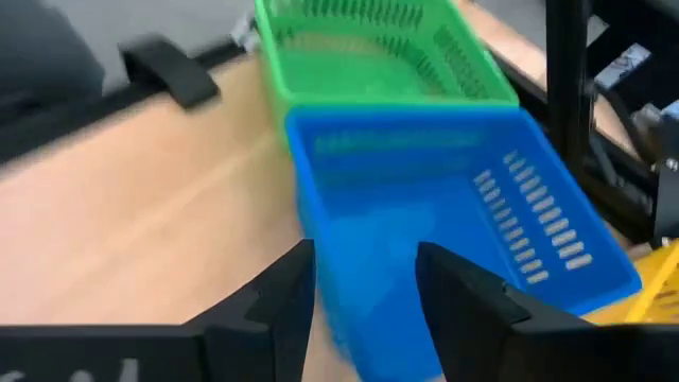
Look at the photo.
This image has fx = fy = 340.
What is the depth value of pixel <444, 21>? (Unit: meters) 0.254 m
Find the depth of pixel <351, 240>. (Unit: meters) 0.189 m
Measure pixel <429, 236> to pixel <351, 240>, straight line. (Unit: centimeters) 5.0 cm
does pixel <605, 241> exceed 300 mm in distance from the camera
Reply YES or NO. NO
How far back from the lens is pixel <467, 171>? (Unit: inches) 9.2 in
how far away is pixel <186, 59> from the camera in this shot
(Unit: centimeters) 21.3 cm
